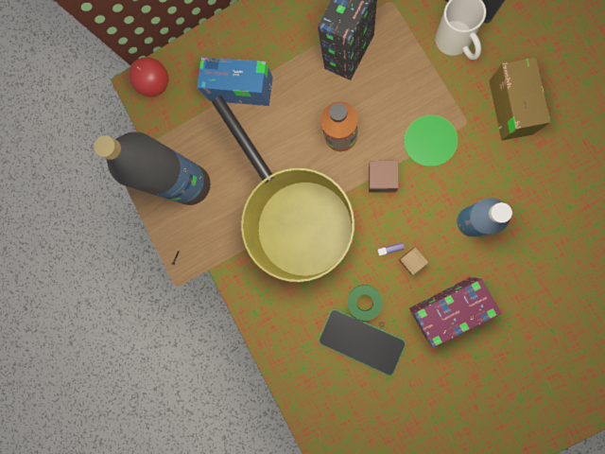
Measured from the camera, the bottle at (484, 218) is 0.69 meters away.
Between the surface at (224, 182) and the surface at (474, 306), the object deeper in the scene is the surface at (224, 182).
From the camera's viewpoint, the farther of the surface at (153, 180) and the surface at (540, 11) is the surface at (540, 11).
Measured in 3D, the distance from the box at (235, 80) to the surface at (600, 17) is 0.71 meters.
